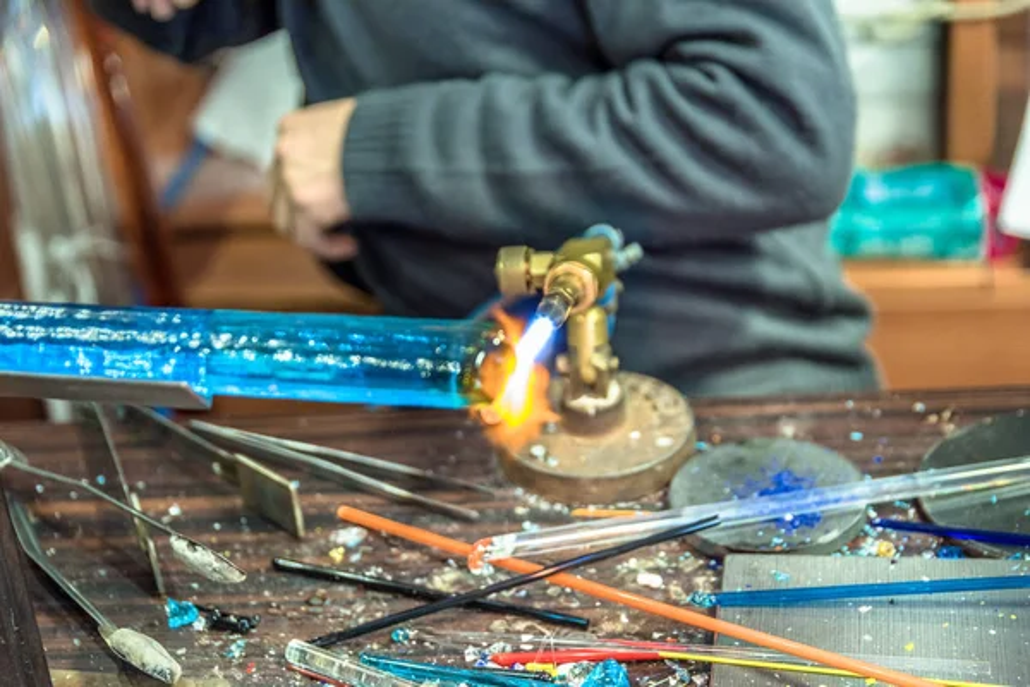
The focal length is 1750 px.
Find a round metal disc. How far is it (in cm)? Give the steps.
Pixel: (611, 450)
Endpoints: (519, 485), (692, 418)
Apparent span = sqrt((692 - 519)^2 + (485 - 418)^2) = 186 px
True span: about 10.5 cm
Depth = focal length * true span / apparent span = 1750 * 10.5 / 186 = 98.8 cm
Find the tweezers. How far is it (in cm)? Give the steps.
Pixel: (340, 473)
Endpoints: (189, 425), (488, 493)
Apparent span = sqrt((488 - 189)^2 + (493 - 425)^2) = 307 px
True span: about 18.0 cm
Depth = focal length * true span / apparent span = 1750 * 18.0 / 307 = 102.6 cm
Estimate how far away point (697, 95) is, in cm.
103.8
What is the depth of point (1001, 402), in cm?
102.4
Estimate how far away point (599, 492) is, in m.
0.978
